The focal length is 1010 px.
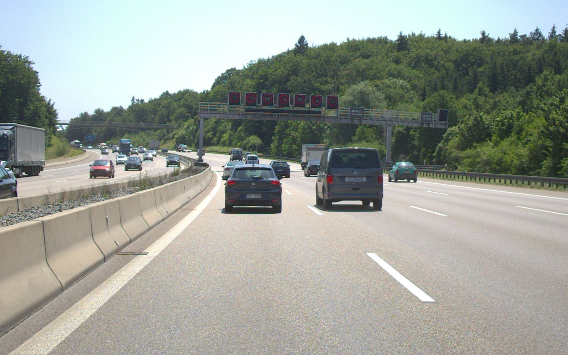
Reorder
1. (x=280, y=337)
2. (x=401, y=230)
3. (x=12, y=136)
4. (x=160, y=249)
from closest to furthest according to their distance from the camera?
1. (x=280, y=337)
2. (x=160, y=249)
3. (x=401, y=230)
4. (x=12, y=136)

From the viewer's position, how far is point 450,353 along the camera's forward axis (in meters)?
8.03

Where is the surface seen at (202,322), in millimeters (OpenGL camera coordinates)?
(-751, -1387, -9509)

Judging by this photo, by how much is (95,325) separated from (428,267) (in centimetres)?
658

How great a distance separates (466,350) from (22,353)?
11.6ft

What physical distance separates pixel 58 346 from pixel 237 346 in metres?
1.46

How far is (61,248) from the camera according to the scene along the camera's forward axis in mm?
12001

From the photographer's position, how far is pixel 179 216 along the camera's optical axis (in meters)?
26.4

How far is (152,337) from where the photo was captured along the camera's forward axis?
28.6 ft

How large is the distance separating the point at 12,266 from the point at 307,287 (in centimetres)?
390

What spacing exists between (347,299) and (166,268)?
3.74 metres

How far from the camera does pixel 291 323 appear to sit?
953cm

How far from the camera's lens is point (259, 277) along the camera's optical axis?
1335cm

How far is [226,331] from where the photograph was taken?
907 centimetres

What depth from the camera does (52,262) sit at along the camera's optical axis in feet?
37.6

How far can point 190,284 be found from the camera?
40.7ft

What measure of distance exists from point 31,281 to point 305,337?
123 inches

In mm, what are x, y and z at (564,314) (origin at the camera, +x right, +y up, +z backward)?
(2835, -1405, -10171)

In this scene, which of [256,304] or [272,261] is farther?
[272,261]

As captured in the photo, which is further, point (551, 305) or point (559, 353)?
point (551, 305)

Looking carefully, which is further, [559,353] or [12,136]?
[12,136]

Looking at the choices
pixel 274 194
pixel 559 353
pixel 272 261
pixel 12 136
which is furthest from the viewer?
pixel 12 136

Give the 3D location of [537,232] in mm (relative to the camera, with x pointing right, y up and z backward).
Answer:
(5513, -1257, -21923)
